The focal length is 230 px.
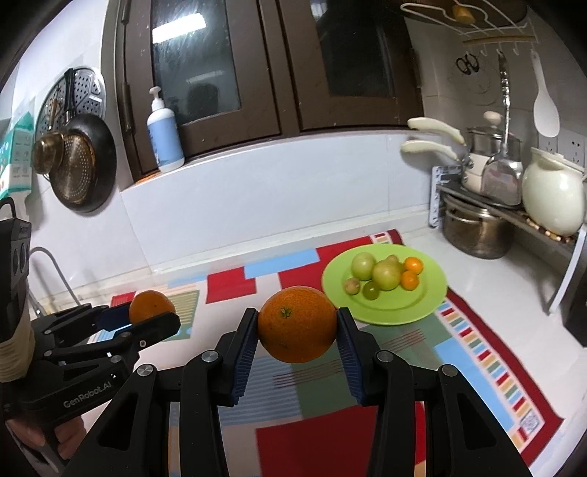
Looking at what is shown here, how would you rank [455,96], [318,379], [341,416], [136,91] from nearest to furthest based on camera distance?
[341,416] < [318,379] < [136,91] < [455,96]

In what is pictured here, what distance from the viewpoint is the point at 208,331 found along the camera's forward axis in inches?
13.54

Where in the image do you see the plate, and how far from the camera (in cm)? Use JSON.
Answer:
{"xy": [422, 308], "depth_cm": 29.3}

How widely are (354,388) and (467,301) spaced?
13.84 inches

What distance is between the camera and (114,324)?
0.13m

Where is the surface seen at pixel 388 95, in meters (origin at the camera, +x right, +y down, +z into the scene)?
(0.231, -0.397, 0.437)

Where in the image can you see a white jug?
(550,195)

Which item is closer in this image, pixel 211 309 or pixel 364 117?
pixel 211 309

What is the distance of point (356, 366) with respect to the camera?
0.07 meters

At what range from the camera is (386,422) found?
0.04 meters

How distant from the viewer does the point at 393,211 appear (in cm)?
51.3

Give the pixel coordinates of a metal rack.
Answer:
(515,219)

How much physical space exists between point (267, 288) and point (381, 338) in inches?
8.97

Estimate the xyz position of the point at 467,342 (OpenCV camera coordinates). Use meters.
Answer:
(0.240, 0.126, 0.233)

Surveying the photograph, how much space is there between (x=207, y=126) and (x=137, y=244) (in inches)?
12.01

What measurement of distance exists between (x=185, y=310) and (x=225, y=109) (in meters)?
0.43

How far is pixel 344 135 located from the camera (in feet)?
1.35

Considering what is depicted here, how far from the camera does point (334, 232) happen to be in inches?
19.25

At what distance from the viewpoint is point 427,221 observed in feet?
1.74

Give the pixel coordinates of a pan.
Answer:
(79,173)

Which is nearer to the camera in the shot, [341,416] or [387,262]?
[341,416]
